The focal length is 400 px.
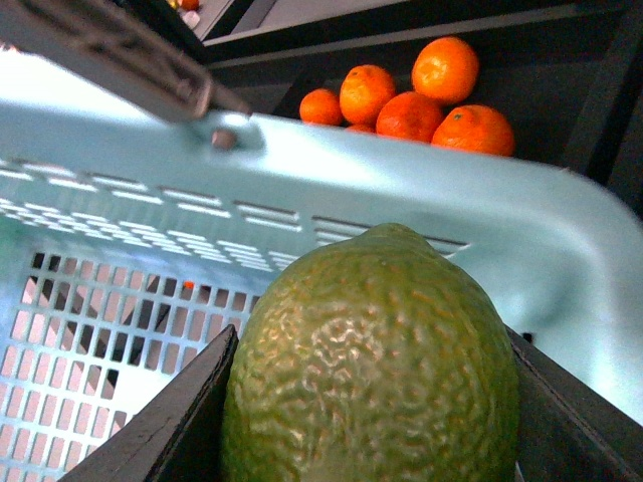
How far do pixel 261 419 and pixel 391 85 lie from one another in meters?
0.603

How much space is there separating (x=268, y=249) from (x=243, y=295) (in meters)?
0.107

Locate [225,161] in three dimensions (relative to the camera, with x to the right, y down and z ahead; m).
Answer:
(-0.028, -0.024, 0.115)

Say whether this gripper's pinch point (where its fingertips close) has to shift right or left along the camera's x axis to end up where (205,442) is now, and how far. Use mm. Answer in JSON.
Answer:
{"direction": "left", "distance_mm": 30}

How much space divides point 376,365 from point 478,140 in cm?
42.8

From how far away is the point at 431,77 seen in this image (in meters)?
0.534

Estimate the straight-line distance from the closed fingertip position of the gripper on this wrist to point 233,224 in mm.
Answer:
88

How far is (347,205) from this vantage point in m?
0.125

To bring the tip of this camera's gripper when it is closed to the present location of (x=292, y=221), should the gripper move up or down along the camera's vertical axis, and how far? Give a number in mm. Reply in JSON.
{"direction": "up", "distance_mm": 32}

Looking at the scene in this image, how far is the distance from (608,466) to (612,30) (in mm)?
537

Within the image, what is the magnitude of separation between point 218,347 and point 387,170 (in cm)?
6.5

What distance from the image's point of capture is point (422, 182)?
0.112m

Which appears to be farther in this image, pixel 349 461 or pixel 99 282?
pixel 99 282

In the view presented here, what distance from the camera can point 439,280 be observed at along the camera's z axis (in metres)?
0.074

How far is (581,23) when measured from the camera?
0.447 metres

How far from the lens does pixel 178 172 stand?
127 millimetres

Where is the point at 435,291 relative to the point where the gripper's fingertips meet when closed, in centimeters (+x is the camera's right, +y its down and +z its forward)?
(1.2, -1.4, -2.9)

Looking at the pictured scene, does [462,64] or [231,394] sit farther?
[462,64]

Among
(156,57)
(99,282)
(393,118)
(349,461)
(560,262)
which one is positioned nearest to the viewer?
(349,461)

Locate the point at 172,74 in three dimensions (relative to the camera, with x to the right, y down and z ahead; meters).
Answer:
(-0.035, -0.040, 0.093)

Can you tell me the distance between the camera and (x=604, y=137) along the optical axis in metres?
0.376

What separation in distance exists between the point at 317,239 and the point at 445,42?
48.4cm

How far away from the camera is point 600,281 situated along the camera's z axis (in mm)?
109

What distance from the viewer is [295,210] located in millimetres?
137

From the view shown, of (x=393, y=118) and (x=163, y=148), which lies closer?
(x=163, y=148)

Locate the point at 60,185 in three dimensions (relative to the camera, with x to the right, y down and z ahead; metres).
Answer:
(-0.109, -0.025, 0.166)

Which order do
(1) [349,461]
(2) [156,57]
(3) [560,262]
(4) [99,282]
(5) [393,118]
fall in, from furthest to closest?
(5) [393,118] → (4) [99,282] → (3) [560,262] → (2) [156,57] → (1) [349,461]
